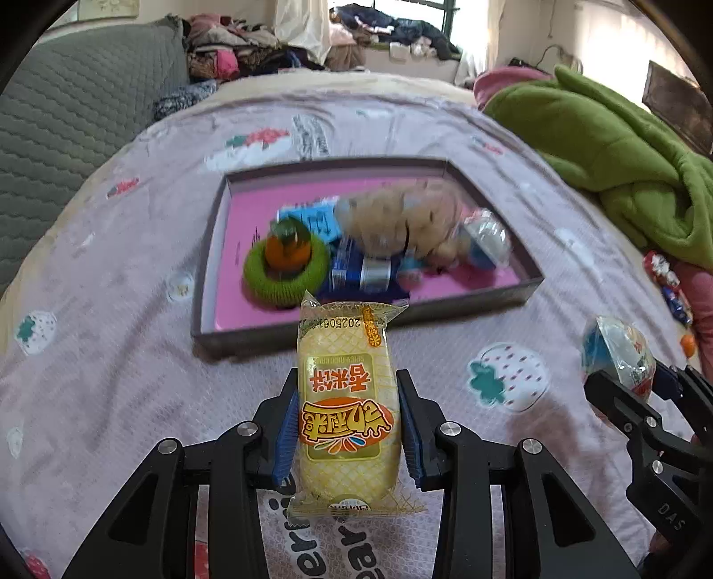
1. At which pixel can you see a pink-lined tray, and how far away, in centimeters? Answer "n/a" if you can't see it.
column 232, row 285, 22.6 centimeters
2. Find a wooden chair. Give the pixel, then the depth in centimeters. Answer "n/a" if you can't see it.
n/a
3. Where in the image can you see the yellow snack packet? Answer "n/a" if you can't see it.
column 346, row 401
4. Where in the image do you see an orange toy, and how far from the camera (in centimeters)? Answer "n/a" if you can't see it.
column 285, row 263, 21.8 centimeters
